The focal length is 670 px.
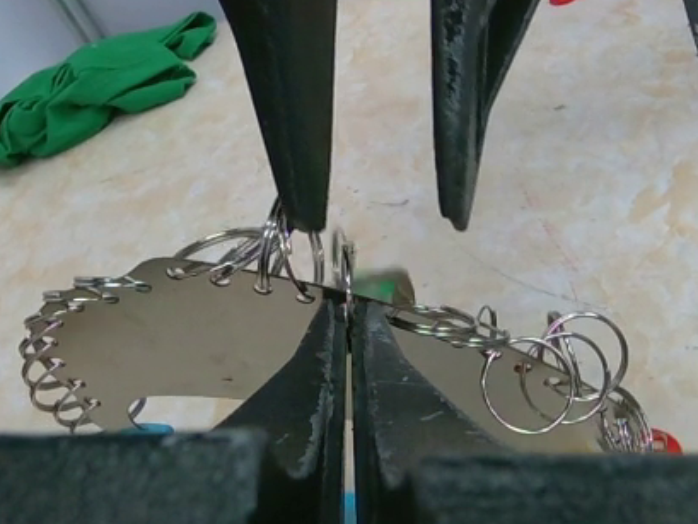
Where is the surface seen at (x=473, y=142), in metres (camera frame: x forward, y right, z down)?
(0.125, 0.023, -0.023)

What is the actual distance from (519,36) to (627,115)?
0.280 m

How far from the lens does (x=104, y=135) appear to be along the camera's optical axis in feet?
2.102

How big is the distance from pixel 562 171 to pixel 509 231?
53 mm

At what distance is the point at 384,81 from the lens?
0.524 metres

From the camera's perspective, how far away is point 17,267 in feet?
1.720

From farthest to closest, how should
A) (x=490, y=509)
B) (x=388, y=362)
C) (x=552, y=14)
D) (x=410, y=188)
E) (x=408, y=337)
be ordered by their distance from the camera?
(x=552, y=14) > (x=410, y=188) > (x=408, y=337) > (x=388, y=362) > (x=490, y=509)

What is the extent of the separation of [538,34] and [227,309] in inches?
16.57

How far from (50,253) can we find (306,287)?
436 millimetres

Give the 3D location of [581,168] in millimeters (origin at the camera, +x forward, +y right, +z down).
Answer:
(379, 133, -54)

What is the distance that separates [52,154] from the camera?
0.650 metres

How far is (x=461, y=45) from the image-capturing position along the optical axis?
0.377 ft

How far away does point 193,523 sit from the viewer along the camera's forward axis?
0.106 feet

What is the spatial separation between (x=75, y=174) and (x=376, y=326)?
0.548 metres

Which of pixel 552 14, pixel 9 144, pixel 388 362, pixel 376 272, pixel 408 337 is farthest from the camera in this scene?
pixel 9 144

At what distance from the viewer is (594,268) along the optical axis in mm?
327

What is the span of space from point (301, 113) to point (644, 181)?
0.280 metres

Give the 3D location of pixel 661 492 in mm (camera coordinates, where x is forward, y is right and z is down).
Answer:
(33, 15, 11)

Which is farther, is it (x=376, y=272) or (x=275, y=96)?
(x=376, y=272)

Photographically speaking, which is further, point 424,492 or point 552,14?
point 552,14

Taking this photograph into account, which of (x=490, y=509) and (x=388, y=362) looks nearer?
(x=490, y=509)

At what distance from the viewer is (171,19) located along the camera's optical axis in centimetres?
84.0

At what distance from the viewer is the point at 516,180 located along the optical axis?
15.40 inches
